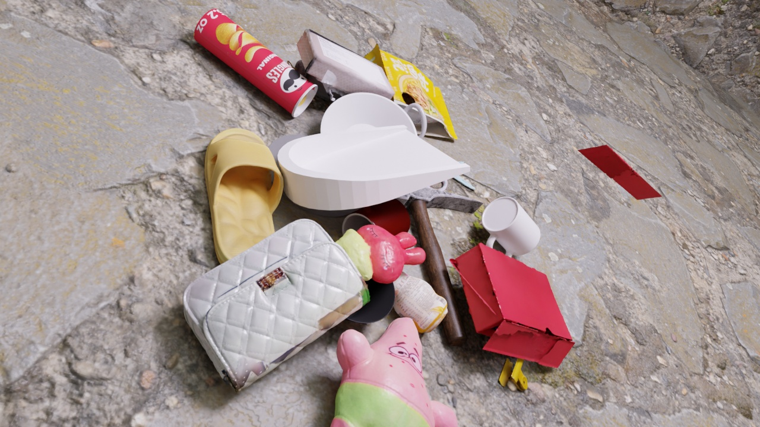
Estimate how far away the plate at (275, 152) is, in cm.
90.3
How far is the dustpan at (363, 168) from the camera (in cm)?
83.1
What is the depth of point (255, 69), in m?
0.920
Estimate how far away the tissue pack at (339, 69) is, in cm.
99.4
